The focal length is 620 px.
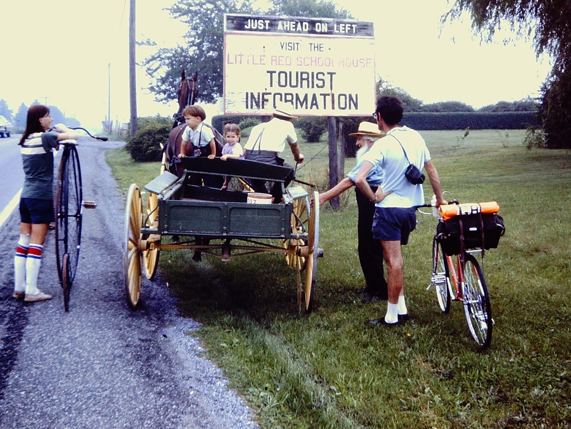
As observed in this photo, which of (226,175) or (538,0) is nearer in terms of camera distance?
(226,175)

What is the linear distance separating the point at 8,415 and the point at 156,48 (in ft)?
165

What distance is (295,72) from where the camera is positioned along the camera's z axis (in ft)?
35.7

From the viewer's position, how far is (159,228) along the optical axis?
5.25 metres

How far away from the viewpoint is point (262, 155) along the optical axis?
7088mm

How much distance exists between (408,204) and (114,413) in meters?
2.82

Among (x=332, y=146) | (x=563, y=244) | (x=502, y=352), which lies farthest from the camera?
(x=332, y=146)

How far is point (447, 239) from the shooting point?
4753 millimetres

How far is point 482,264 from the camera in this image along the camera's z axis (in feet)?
16.4

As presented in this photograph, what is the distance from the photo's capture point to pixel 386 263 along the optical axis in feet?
17.8

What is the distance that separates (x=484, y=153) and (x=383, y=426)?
70.0 ft

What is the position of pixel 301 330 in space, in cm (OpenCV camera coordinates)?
(14, 98, 521)

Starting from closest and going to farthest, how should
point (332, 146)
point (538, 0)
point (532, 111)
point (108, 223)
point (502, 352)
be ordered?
point (502, 352) < point (108, 223) < point (332, 146) < point (538, 0) < point (532, 111)

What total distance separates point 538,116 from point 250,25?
15.1 meters

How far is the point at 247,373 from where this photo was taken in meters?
4.30

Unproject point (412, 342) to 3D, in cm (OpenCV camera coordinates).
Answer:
(101, 102, 489)

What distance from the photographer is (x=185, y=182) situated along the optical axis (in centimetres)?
680

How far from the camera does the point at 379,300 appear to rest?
613 cm

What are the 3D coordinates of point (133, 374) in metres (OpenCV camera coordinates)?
(-1.04, 1.10, 4.24)

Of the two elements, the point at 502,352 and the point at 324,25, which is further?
the point at 324,25

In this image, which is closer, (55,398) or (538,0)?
(55,398)

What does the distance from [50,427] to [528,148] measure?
21452mm

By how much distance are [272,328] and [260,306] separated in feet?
1.92
